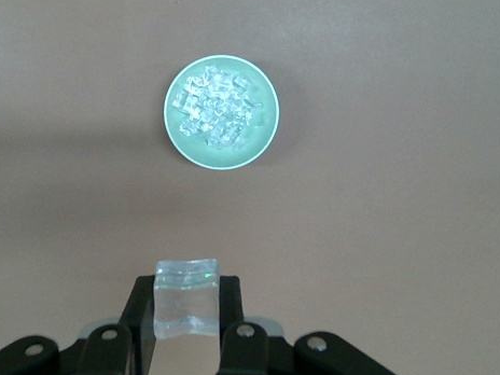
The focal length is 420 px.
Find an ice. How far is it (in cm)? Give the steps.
Location: (217, 106)
Edge pixels: (185, 91), (259, 126)
Size in the image = √((259 - 185)² + (126 - 91)²) = 82 px
Real size ≈ 10.2 cm
Distance from the camera = focal length · real size / size in the image = 420 · 10.2 / 82 = 52.2 cm
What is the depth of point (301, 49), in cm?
52.4
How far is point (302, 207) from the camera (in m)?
0.561
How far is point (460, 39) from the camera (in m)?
0.514
